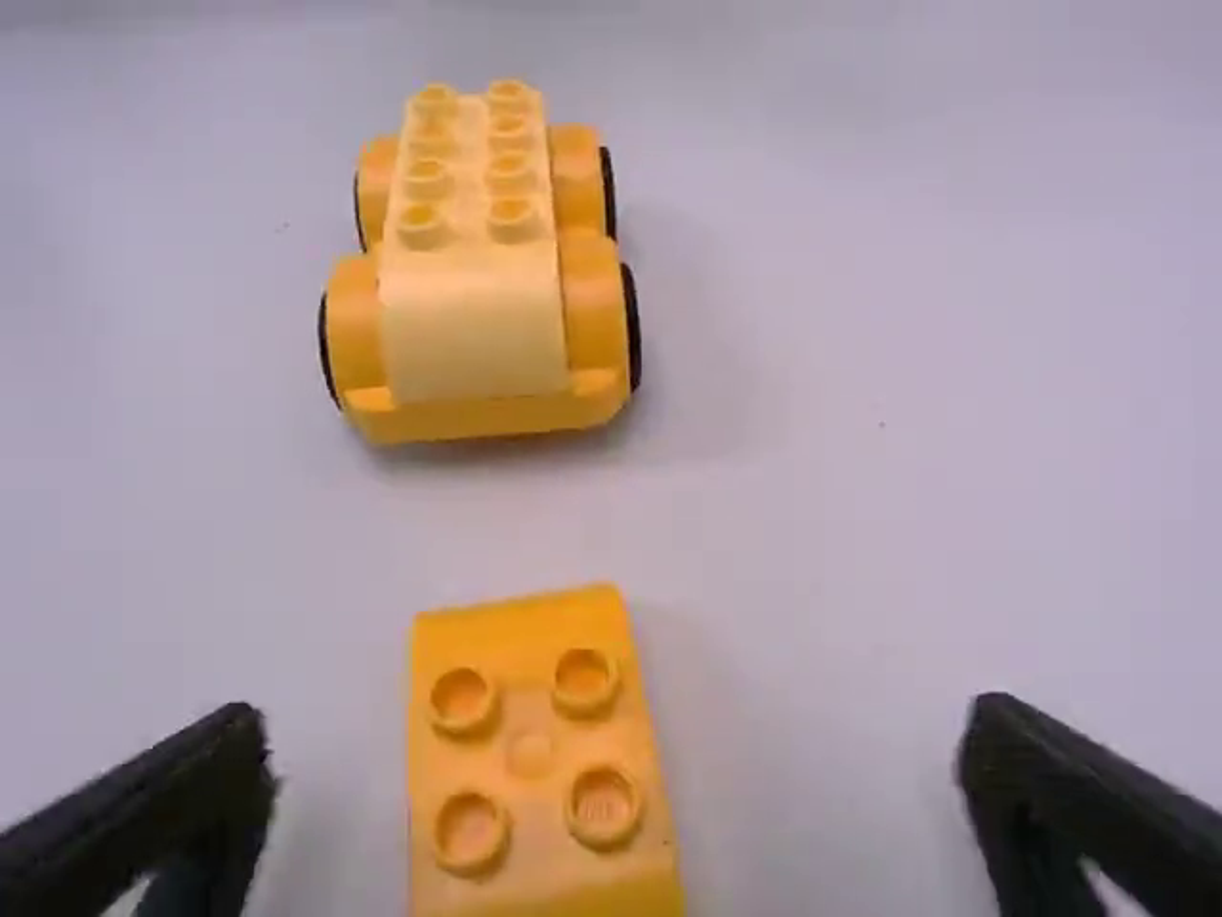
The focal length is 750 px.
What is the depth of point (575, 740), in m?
0.096
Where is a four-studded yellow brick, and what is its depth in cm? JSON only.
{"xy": [545, 767], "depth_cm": 9.4}
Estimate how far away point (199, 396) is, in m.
0.167
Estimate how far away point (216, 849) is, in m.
0.075
